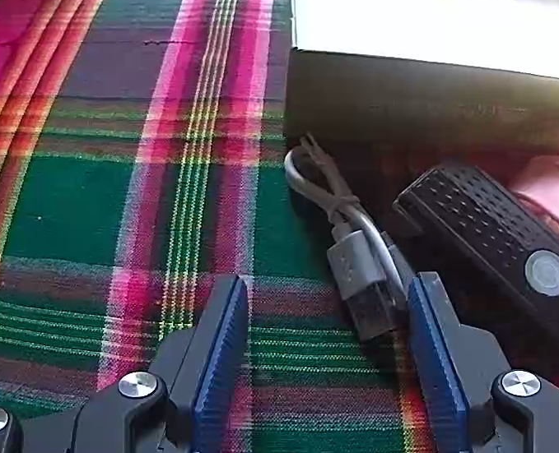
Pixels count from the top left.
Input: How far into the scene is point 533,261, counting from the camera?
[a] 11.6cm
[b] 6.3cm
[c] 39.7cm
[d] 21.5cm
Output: a
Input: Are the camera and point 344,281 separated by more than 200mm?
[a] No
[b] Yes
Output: a
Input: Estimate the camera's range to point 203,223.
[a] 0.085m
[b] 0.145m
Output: b
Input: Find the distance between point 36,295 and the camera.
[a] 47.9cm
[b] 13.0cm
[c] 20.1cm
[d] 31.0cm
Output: b
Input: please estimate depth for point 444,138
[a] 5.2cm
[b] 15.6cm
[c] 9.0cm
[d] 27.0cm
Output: b
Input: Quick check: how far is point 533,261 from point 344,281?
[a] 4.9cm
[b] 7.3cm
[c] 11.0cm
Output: a
